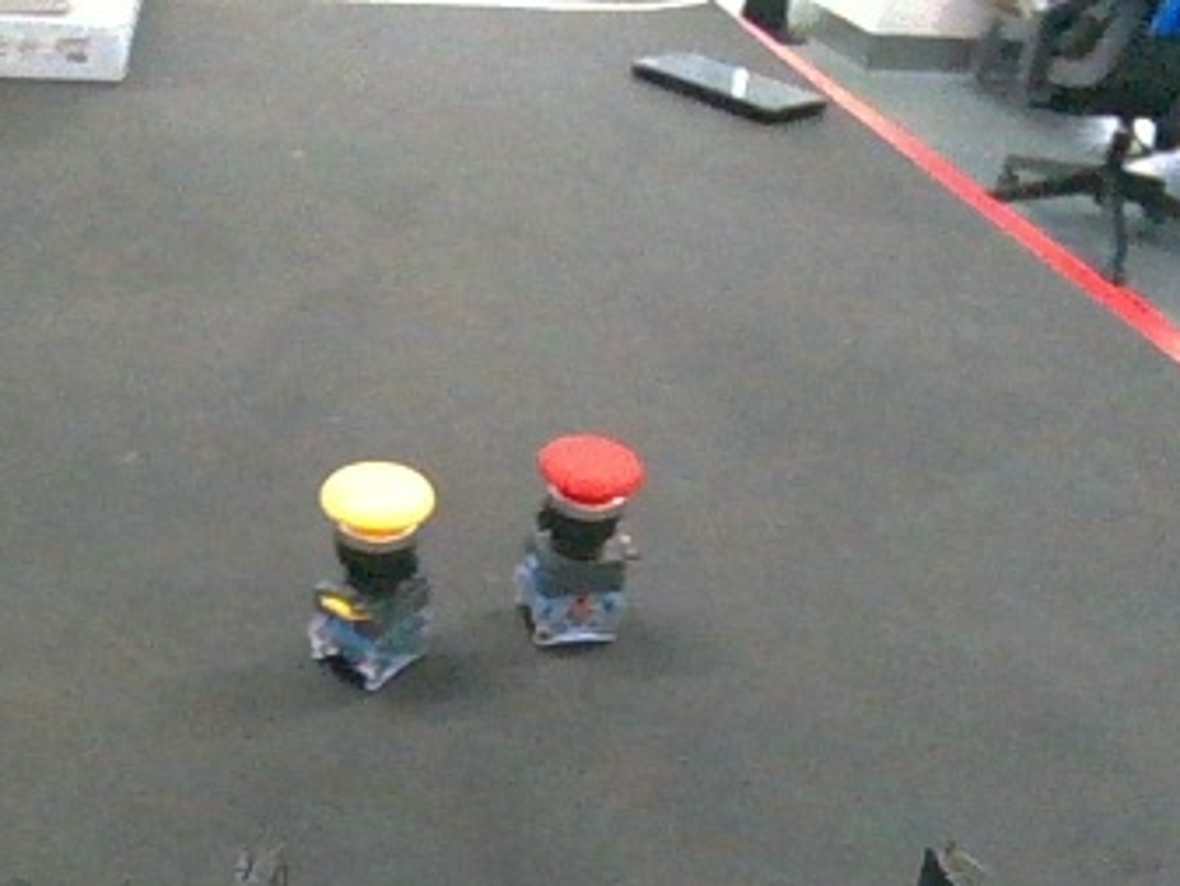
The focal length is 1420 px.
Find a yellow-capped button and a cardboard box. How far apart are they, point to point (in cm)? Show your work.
Yellow-capped button: at (376, 502), depth ≈ 49.3 cm
Cardboard box: at (82, 40), depth ≈ 108.6 cm
Gap in the image plane ≈ 48.1 cm
Depth gap = 108.6 - 49.3 = 59.3 cm
Total distance = sqrt(gap in the image plane^2 + depth gap^2) = sqrt(48.1^2 + 59.3^2) = 76.4 cm
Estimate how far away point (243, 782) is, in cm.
48.4
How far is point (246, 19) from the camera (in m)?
1.300
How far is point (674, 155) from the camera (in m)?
1.081
